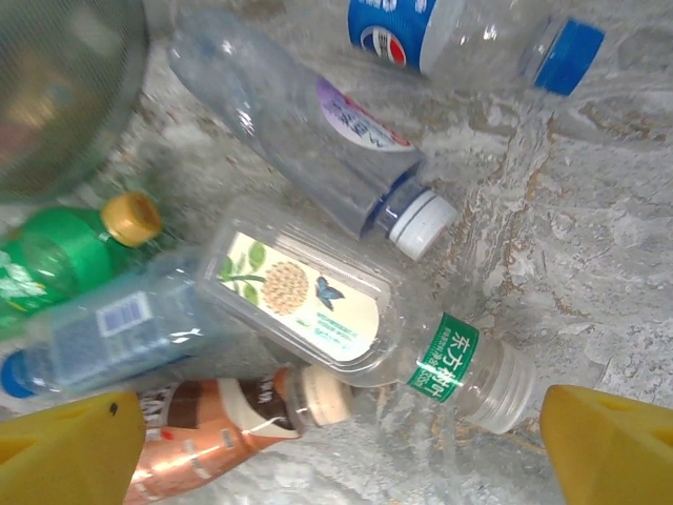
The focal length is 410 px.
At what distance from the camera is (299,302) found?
0.183 meters

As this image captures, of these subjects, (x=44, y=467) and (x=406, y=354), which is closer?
(x=44, y=467)

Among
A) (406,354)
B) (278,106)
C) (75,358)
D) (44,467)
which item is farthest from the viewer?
(75,358)

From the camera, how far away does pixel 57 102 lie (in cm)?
23.9

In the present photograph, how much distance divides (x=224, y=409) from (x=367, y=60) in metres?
0.213

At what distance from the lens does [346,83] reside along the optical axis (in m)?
0.248

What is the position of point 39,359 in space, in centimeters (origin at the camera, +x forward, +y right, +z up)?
(23.2, -17.0, -6.1)

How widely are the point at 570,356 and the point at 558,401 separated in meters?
0.138

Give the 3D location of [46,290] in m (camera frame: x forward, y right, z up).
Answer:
(0.238, -0.171, -0.022)

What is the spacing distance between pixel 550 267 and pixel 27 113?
0.296 m

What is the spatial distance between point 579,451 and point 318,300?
0.117m

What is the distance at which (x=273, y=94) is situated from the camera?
0.202 m

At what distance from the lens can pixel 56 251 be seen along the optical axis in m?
0.236

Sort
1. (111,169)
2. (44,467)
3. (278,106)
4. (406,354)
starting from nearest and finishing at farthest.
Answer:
(44,467), (406,354), (278,106), (111,169)

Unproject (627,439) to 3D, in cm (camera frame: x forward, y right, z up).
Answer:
(6.7, 4.8, -3.1)

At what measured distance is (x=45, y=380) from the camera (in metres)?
0.231

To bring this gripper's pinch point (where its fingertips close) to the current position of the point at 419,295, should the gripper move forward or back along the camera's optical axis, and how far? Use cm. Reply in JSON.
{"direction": "forward", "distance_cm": 9.1}

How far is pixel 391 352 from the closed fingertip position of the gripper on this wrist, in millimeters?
88

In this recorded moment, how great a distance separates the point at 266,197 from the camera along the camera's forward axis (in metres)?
0.259

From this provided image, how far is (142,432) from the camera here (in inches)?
3.79

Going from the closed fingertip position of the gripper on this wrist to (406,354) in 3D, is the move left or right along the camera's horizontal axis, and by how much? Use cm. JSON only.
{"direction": "right", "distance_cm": 2.9}

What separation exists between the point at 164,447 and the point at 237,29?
0.722ft

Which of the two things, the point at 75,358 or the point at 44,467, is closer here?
the point at 44,467

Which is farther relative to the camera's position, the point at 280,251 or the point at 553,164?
the point at 553,164

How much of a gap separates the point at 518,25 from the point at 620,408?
0.567 ft

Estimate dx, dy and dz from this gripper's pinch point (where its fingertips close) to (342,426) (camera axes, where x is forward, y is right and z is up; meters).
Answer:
(0.142, 0.001, -0.064)

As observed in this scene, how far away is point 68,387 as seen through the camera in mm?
228
